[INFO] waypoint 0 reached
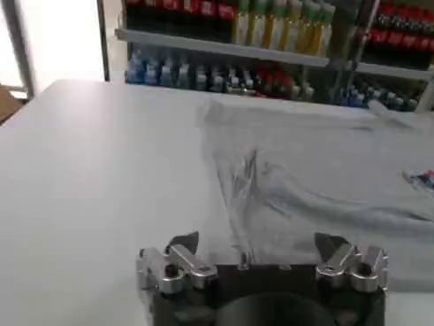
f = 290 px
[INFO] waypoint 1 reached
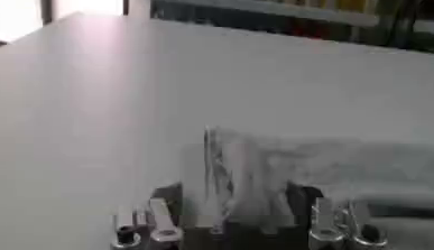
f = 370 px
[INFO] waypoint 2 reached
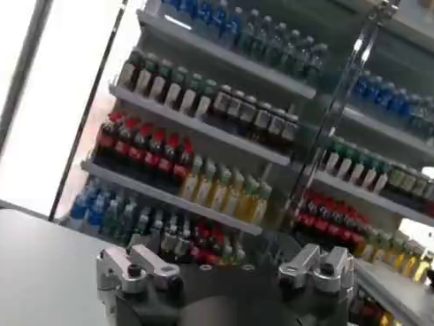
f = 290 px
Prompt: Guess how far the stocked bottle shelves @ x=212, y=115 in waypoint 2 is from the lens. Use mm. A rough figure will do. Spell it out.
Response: one thousand three hundred seventy-seven millimetres

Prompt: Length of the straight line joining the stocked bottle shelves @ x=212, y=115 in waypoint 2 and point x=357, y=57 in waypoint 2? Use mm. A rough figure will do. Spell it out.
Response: six hundred sixty-seven millimetres

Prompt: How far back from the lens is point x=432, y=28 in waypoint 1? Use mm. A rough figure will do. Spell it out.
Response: one thousand three hundred eight millimetres

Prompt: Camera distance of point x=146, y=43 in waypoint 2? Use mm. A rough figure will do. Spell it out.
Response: one thousand five hundred seventy-eight millimetres

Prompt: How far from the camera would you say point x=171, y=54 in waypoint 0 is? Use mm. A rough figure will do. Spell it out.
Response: one thousand three hundred ninety-one millimetres

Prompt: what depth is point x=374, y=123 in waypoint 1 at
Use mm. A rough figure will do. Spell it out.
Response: three hundred sixty-nine millimetres

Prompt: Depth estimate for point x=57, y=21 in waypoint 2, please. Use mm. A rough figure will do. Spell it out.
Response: one thousand seven hundred forty-six millimetres

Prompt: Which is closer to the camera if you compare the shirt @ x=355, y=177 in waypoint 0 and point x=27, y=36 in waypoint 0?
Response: the shirt @ x=355, y=177 in waypoint 0

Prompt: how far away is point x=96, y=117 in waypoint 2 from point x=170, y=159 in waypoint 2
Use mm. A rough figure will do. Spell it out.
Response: five hundred thirty-five millimetres

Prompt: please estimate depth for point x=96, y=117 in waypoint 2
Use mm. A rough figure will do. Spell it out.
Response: one thousand five hundred thirty-nine millimetres

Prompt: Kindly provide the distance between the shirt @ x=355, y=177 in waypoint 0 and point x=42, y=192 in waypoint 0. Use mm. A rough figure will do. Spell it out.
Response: three hundred forty-eight millimetres

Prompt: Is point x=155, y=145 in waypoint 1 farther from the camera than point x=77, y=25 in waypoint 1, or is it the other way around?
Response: point x=77, y=25 in waypoint 1

